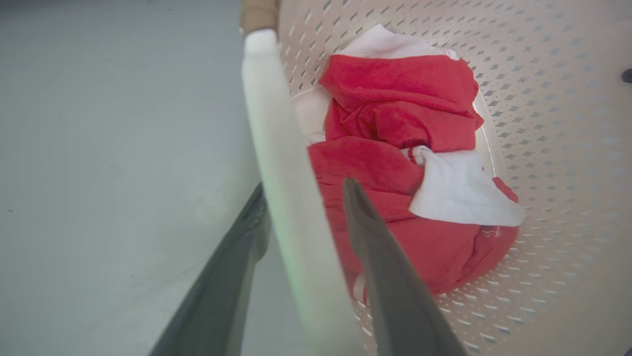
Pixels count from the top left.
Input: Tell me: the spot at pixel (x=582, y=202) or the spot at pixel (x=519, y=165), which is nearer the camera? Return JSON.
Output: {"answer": "spot at pixel (x=582, y=202)"}
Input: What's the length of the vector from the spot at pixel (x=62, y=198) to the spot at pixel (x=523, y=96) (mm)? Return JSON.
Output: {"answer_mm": 471}
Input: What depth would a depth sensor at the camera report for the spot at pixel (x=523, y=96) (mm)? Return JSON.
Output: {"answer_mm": 262}
